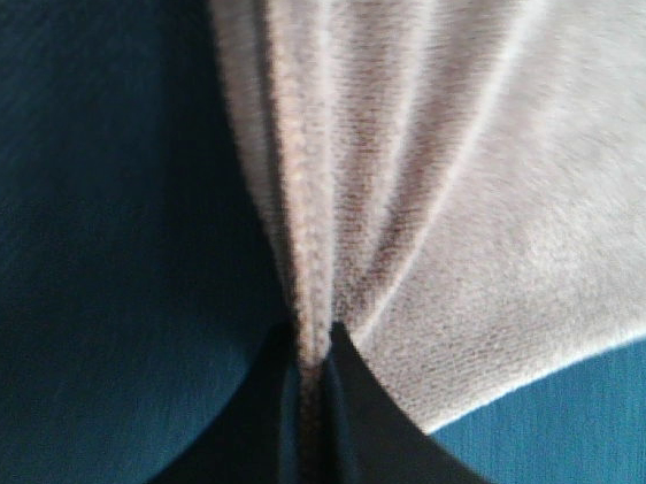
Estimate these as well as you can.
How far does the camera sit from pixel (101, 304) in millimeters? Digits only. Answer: 107
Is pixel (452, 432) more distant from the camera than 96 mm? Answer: yes
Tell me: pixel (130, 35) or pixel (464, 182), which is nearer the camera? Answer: pixel (130, 35)
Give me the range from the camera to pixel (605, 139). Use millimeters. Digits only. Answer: 159
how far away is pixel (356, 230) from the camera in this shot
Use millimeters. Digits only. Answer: 127
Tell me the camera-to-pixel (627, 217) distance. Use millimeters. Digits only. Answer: 166
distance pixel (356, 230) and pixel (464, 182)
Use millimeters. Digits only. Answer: 34
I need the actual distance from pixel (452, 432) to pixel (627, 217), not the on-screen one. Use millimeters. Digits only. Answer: 79
